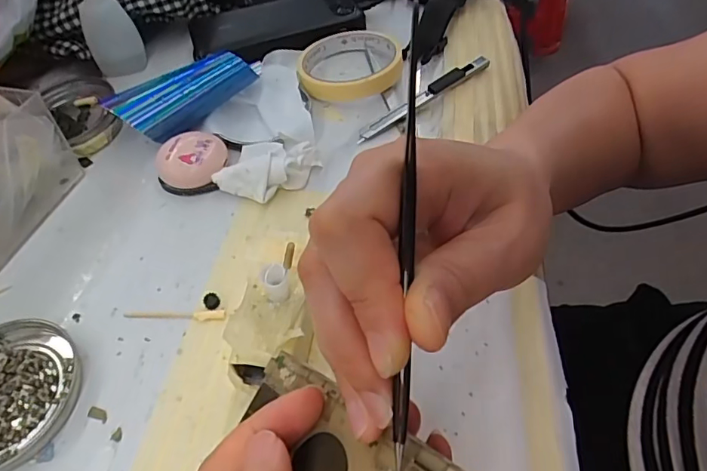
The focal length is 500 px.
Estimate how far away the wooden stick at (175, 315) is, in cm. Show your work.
Edge pixels: (127, 317), (227, 315)
Real size ≈ 5.7 cm
Apparent size = √((227 - 127)² + (317 - 315)²) = 100 px
Distance = focal length × real size / apparent size = 500 × 5.7 / 100 = 28.5 cm
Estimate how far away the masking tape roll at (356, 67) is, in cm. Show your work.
Edge pixels: (298, 77), (402, 55)
Real size ≈ 9.1 cm
Apparent size = √((402 - 298)² + (77 - 55)²) = 106 px
Distance = focal length × real size / apparent size = 500 × 9.1 / 106 = 42.9 cm
